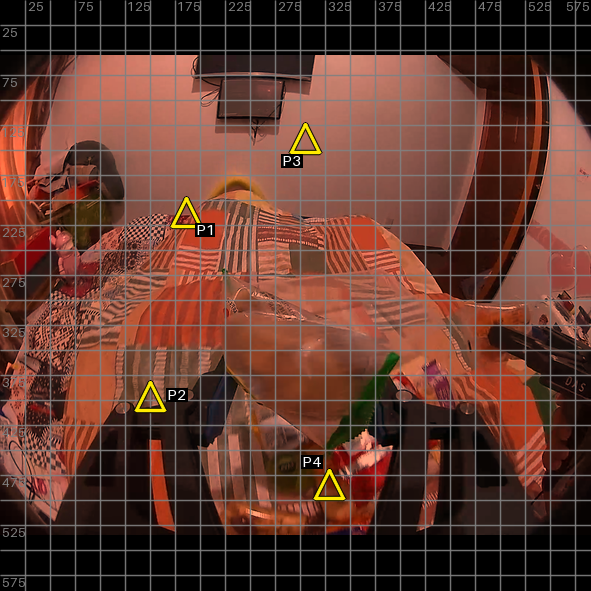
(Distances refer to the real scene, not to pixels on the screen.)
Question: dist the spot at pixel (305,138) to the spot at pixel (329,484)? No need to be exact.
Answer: Roughly 166 cm

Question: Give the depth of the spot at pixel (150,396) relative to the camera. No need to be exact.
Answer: Roughly 22 cm

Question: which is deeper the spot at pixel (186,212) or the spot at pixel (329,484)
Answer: The spot at pixel (186,212)

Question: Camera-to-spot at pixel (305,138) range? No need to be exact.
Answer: Roughly 127 cm

